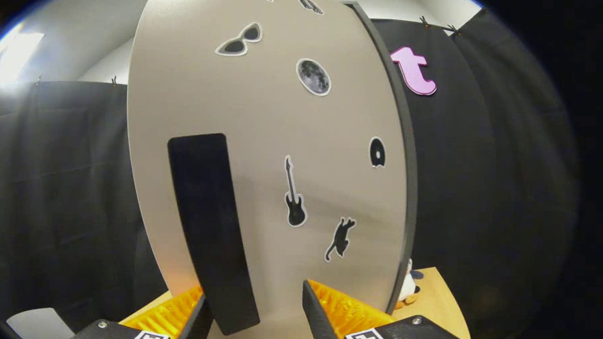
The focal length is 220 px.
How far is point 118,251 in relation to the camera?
0.637m

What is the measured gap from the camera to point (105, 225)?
0.615 metres

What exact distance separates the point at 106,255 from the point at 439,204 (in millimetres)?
1397

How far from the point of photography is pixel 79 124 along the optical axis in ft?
1.788

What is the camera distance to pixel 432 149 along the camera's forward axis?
727mm

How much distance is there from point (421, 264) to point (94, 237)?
1.398 meters

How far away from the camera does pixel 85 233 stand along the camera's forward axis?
0.520 metres

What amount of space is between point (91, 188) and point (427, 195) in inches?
53.10

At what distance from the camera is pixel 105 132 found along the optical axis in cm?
66.5

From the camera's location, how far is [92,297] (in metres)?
0.434

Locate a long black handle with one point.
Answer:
(211, 226)

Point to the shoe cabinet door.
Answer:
(294, 118)

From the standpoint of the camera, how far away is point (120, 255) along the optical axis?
0.643 meters

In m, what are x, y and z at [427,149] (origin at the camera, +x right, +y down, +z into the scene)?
(0.481, -0.100, 0.733)

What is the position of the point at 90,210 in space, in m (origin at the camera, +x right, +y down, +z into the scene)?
(-0.846, 0.166, 0.563)

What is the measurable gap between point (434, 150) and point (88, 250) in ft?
4.771
